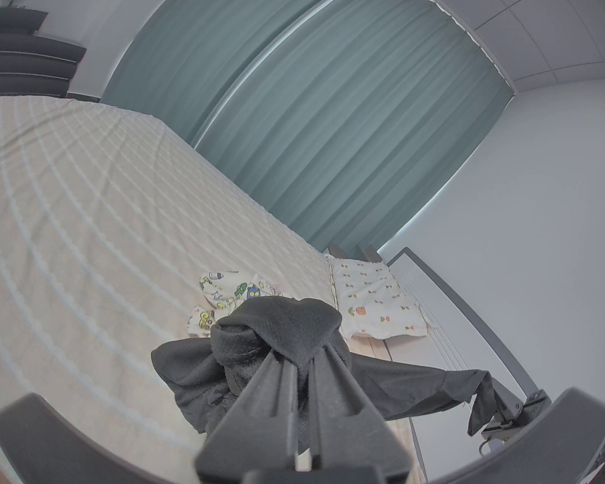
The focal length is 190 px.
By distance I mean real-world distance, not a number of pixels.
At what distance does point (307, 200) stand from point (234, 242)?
95.3cm

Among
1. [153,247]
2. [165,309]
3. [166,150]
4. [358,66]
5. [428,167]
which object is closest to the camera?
[165,309]

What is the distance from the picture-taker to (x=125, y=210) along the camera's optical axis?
1.358 feet

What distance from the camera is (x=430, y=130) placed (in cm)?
128.0

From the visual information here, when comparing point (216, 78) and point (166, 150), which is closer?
point (166, 150)

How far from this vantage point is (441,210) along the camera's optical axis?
1257 millimetres

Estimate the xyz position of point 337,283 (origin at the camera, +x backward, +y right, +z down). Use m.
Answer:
(-1.037, 0.192, 0.228)

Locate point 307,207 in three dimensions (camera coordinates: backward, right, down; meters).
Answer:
(-1.572, 0.038, -0.284)

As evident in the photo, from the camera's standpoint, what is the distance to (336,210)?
1.58m

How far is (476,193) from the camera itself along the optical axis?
1.02 meters

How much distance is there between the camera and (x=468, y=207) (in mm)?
1029

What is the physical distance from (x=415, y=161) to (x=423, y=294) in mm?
1087

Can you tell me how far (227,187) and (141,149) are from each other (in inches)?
19.94

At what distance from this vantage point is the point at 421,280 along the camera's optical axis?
99.0 centimetres

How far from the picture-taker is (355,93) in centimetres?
123.1

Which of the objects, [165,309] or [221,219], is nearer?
[165,309]

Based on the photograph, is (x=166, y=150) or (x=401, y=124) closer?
(x=166, y=150)

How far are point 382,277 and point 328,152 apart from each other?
3.256 feet

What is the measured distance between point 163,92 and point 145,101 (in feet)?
0.75

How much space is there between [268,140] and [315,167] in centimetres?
42.5

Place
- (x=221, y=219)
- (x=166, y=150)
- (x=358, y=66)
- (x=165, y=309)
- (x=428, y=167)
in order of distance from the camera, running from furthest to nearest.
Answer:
1. (x=428, y=167)
2. (x=358, y=66)
3. (x=166, y=150)
4. (x=221, y=219)
5. (x=165, y=309)

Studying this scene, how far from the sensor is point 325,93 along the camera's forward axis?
124.4cm

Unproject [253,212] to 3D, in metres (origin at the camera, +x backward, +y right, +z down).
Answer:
(-1.072, -0.276, -0.169)
